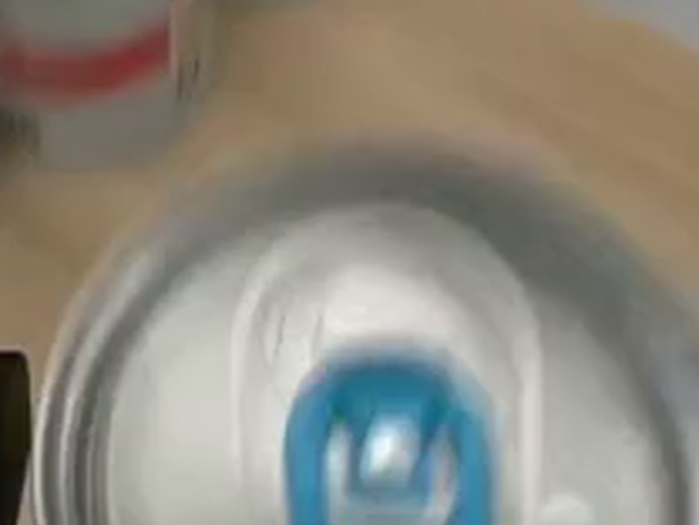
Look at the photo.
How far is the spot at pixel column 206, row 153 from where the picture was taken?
23.2 centimetres
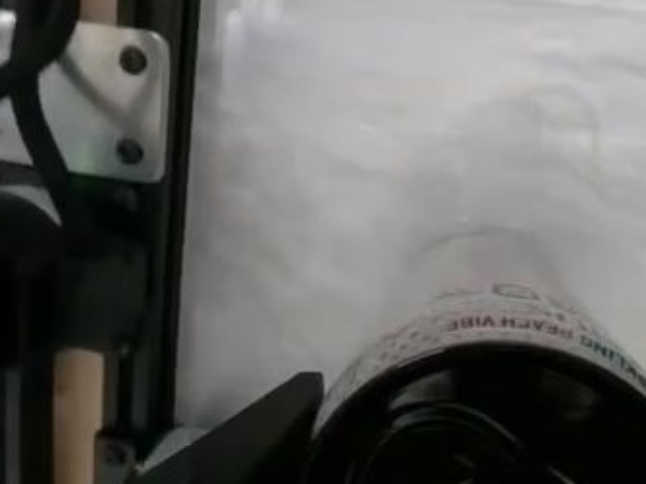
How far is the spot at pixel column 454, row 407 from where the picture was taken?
8.1 centimetres
